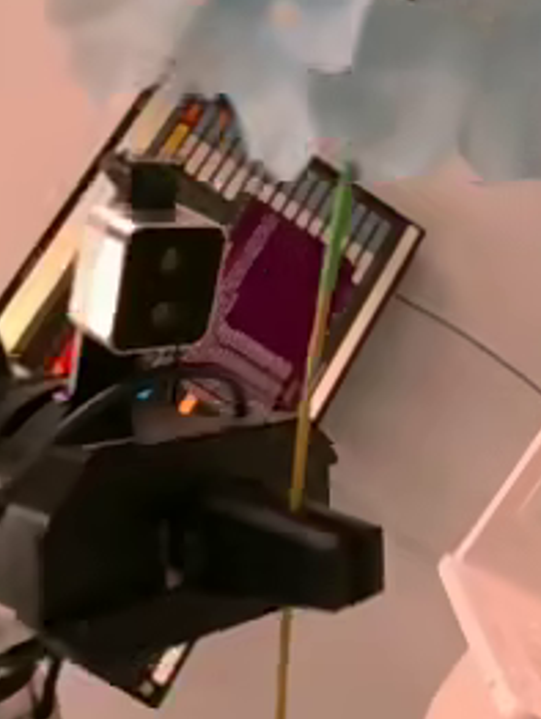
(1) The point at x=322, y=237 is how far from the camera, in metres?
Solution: About 2.169 m
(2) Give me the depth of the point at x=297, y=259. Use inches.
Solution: About 85.0 in
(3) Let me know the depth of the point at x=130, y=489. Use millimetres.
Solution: About 312 mm
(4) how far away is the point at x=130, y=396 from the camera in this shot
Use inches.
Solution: About 14.0 in
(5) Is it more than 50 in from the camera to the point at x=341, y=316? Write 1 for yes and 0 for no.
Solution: 1
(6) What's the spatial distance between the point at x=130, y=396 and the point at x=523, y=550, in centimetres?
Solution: About 57.6 cm
